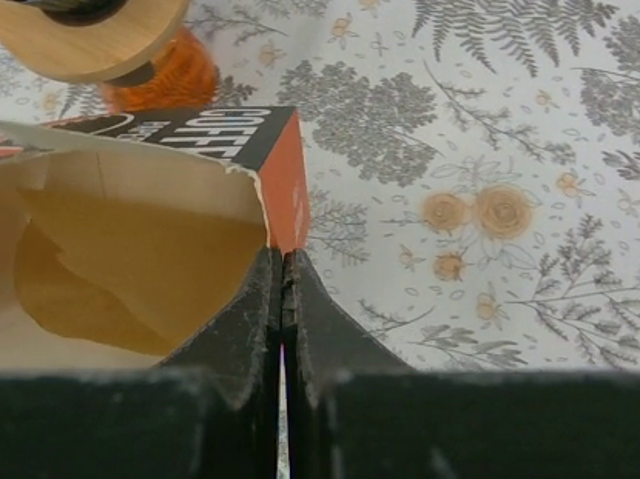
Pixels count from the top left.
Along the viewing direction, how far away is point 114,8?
12.6in

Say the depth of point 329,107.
18.0in

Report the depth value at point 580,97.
17.7in

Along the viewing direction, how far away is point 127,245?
6.6in

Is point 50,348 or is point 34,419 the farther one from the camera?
Point 50,348

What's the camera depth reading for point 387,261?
17.0in

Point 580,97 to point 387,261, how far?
7.5in

